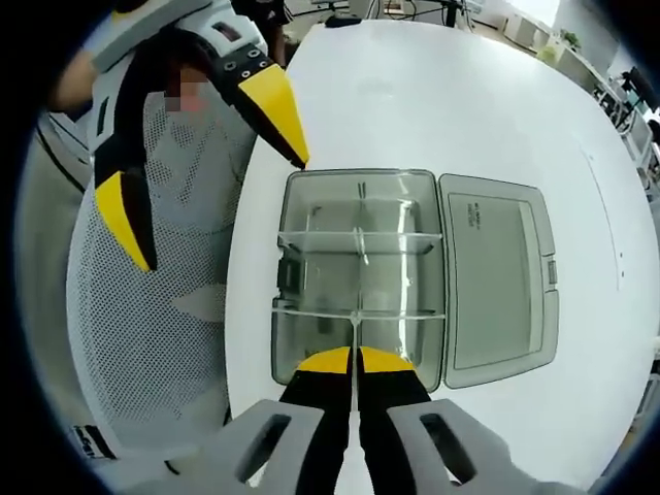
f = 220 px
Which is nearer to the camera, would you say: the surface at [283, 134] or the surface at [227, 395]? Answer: the surface at [283, 134]
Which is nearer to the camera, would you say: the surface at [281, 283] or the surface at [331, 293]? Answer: the surface at [281, 283]
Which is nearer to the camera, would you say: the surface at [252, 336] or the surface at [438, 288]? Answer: the surface at [438, 288]
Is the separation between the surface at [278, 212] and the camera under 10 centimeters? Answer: no
